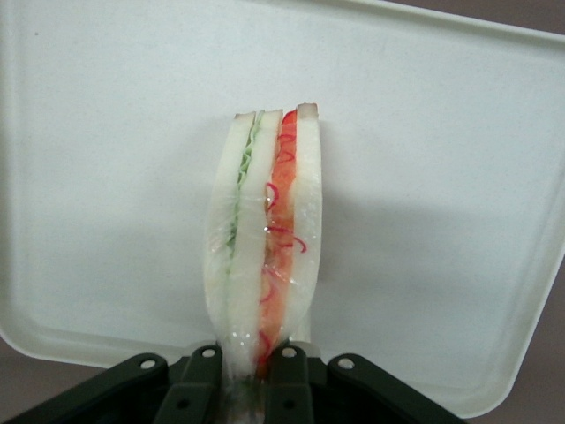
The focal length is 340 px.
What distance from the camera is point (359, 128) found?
217 mm

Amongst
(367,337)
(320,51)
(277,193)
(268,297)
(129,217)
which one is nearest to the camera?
(268,297)

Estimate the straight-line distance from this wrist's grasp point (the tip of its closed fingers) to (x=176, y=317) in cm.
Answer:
11.3

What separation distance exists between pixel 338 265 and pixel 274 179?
4.21 inches

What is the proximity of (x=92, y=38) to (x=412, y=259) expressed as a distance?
249 mm

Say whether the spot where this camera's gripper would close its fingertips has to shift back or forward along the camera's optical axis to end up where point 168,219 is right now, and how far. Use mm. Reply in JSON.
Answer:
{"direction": "forward", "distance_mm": 69}

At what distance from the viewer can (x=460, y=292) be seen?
0.245 meters

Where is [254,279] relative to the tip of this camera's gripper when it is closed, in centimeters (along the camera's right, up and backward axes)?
(0.1, 2.9, 3.4)

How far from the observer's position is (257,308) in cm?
12.6

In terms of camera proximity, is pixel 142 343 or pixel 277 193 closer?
pixel 277 193

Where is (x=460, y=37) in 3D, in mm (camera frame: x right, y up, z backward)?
(105, 108, -204)

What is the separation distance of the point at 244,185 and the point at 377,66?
120 millimetres

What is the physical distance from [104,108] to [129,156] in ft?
0.108

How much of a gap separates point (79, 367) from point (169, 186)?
16.2 centimetres

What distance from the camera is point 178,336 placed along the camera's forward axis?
0.255m

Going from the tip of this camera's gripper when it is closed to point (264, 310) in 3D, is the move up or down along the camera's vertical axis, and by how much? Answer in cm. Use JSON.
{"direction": "up", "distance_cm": 1.8}

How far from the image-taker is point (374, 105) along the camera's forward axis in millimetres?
214

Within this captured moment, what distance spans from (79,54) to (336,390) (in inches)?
9.13

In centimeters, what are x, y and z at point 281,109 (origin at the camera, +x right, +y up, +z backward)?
(-0.2, 6.7, -21.5)

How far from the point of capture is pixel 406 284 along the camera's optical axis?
243mm

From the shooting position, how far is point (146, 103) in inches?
8.44

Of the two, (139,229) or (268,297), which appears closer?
(268,297)

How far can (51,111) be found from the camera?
0.708 feet

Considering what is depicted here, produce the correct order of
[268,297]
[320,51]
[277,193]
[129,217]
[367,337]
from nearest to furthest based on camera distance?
[268,297]
[277,193]
[320,51]
[129,217]
[367,337]

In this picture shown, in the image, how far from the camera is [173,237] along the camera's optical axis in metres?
0.236

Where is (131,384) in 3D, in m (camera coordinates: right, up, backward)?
(-0.045, -0.049, -0.100)

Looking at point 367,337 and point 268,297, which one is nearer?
point 268,297
